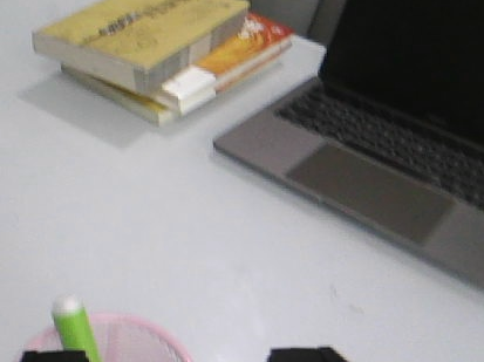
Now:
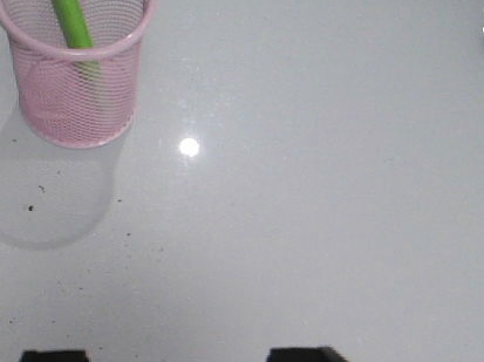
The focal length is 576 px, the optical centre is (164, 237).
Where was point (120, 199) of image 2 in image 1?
out of view
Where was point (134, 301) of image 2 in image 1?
out of view
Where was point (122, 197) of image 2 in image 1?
out of view
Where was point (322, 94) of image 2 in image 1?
out of view
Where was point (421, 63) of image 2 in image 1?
out of view
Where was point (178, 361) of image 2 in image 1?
out of view
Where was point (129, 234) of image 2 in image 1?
out of view
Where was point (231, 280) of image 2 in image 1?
out of view
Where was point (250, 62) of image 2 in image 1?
out of view
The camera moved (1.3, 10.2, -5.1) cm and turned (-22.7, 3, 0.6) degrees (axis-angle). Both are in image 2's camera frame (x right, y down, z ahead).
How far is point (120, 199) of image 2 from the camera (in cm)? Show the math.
Match in image 1: out of view, so can't triangulate
Estimated depth ≈ 38.8 cm
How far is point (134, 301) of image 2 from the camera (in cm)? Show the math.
Match in image 1: out of view, so can't triangulate
Estimated depth ≈ 36.2 cm
